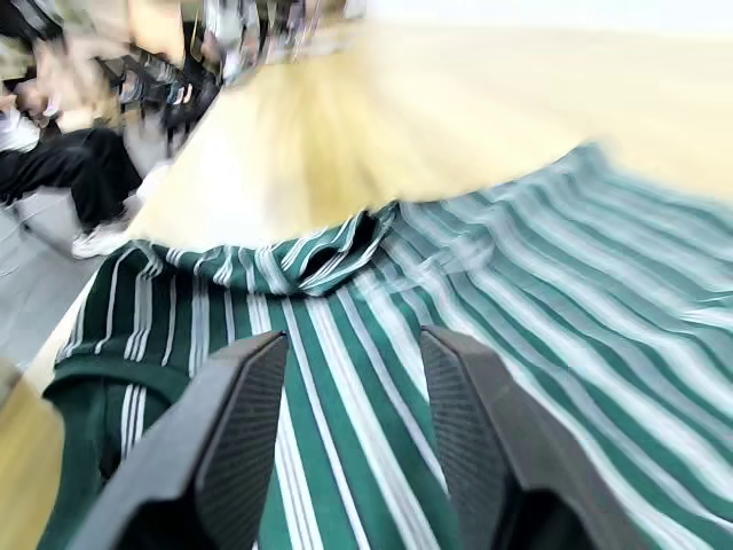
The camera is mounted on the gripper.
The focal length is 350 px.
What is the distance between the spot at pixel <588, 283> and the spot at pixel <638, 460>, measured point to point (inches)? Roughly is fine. 4
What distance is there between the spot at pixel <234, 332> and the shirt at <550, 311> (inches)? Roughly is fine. 7
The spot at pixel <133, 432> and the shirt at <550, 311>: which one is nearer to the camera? spot at pixel <133, 432>
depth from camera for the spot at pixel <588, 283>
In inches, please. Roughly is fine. 8
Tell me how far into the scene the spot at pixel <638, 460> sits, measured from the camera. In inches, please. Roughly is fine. 5
